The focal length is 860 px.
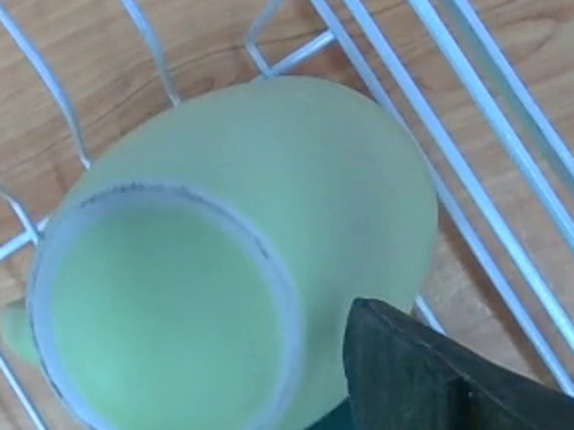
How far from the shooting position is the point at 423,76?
0.933ft

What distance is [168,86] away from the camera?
283 mm

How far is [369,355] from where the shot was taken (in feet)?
0.45

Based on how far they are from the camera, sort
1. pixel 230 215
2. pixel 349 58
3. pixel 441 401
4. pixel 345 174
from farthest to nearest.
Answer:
pixel 349 58 → pixel 345 174 → pixel 230 215 → pixel 441 401

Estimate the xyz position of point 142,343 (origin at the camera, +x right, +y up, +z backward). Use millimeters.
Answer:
(-27, -24, -160)

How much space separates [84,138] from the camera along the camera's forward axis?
285 mm

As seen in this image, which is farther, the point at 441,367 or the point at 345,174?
the point at 345,174

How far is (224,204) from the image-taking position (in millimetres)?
152

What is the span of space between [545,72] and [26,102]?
0.550 ft

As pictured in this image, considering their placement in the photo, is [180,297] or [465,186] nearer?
[180,297]

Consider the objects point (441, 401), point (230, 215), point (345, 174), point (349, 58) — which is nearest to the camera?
point (441, 401)

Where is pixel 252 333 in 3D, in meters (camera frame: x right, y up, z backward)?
(-0.007, -0.021, -0.154)

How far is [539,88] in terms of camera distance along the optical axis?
0.28 meters

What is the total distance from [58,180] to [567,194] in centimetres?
16.3

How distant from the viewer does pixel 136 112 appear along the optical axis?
0.28m

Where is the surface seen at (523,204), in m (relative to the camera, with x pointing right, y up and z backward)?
(0.072, 0.004, -0.286)

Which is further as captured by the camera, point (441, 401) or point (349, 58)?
point (349, 58)

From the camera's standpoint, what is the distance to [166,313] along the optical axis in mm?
158

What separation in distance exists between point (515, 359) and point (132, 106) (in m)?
0.15

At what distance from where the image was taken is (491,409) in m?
0.10

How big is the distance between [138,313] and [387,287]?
2.43 inches

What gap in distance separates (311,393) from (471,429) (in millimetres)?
67

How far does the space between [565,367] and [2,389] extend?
0.607ft
